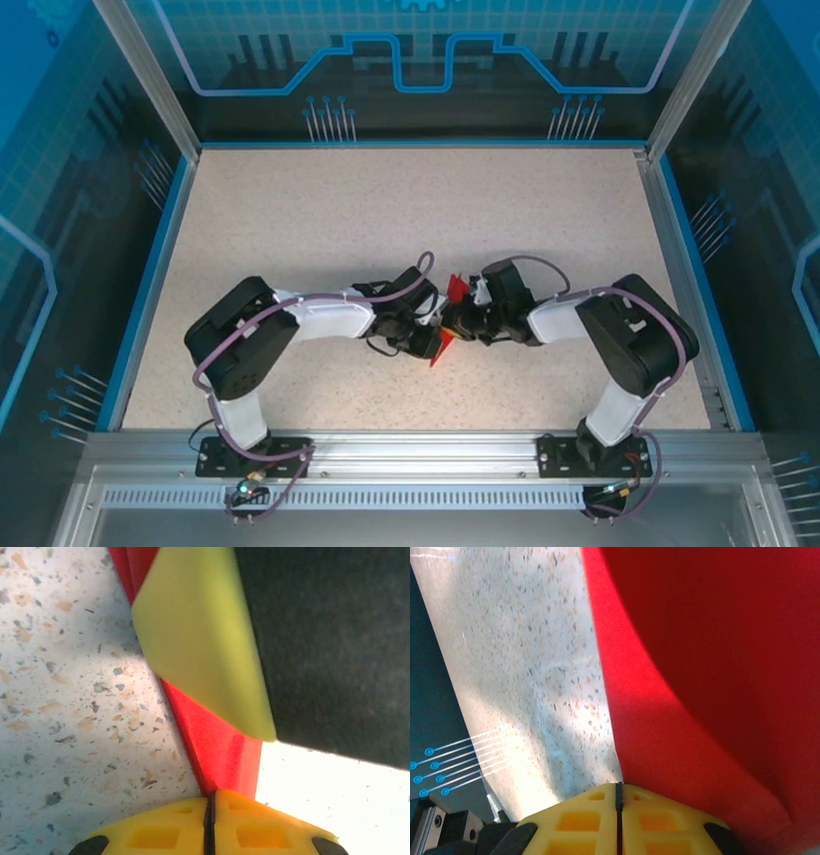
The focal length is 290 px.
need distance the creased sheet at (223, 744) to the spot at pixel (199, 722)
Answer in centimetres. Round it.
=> 1
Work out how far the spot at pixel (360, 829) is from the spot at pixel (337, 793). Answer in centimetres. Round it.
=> 3
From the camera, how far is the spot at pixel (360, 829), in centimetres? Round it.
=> 13
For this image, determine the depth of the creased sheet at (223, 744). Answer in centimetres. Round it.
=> 9
